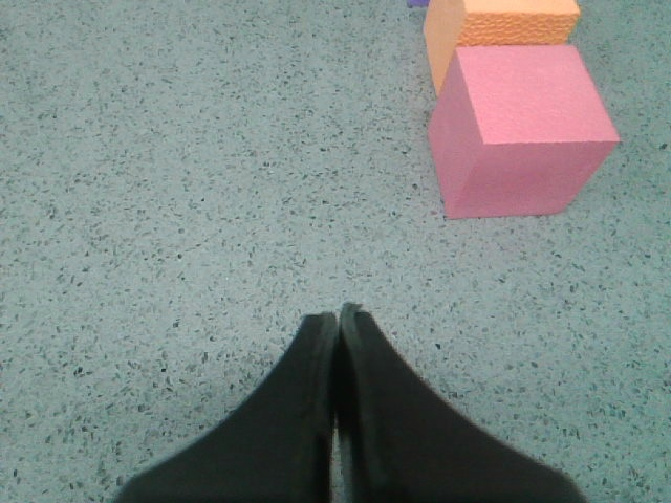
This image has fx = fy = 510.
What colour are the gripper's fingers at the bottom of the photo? Black or dark grey
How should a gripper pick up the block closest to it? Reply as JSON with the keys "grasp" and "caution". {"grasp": "Close the jaws on two opposite flat sides, then lift straight up", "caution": "Avoid bumping the neighbouring block"}
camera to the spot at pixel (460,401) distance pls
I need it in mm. around 215mm
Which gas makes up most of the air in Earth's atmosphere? Nitrogen makes up most of the air in Earth's atmosphere.
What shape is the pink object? It is a box-like block with flat faces and straight edges.
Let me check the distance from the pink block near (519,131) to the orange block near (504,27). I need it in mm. around 76mm
